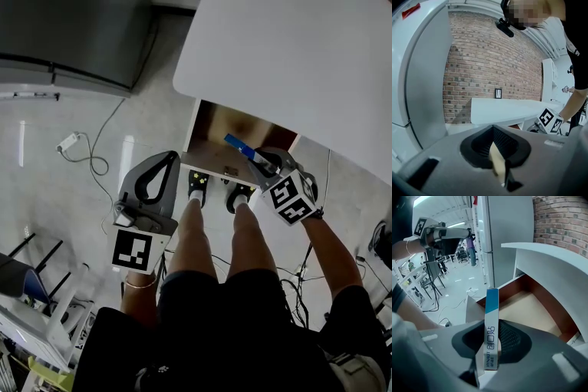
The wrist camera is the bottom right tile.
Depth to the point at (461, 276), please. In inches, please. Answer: about 71.7 inches
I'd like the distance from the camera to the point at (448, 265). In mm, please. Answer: about 3484 millimetres
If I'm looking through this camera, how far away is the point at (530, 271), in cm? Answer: about 13.4 centimetres
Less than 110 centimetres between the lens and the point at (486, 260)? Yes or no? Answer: yes
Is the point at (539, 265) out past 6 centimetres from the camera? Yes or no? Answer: yes
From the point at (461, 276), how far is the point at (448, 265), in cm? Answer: about 308.3 centimetres
